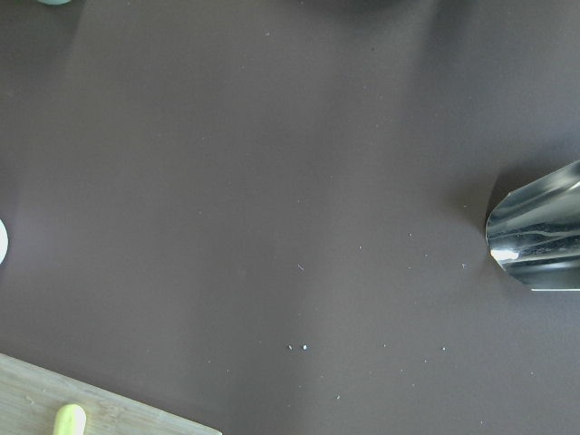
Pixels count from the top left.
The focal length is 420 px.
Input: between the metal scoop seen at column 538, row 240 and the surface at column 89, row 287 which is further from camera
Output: surface at column 89, row 287
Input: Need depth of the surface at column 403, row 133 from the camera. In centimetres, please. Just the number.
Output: 30.6
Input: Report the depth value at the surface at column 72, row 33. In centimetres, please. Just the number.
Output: 32.5
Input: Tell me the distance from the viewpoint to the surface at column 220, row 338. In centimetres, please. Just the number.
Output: 32.5
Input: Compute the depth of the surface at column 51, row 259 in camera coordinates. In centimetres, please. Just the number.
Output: 33.4
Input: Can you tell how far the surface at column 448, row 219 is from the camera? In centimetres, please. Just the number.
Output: 30.6
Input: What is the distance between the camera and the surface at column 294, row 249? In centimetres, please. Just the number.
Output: 31.7
